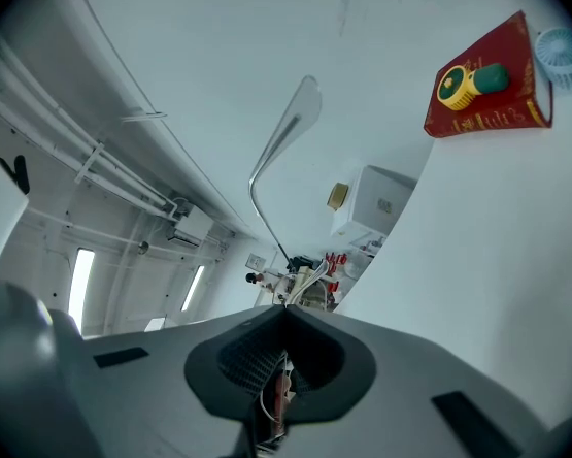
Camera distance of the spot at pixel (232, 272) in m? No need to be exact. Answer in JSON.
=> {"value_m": 5.3}
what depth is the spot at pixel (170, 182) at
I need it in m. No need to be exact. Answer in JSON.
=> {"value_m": 2.4}
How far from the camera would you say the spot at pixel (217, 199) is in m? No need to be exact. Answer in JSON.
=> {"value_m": 2.5}
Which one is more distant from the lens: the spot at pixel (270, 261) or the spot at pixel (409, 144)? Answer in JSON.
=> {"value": "spot at pixel (270, 261)"}
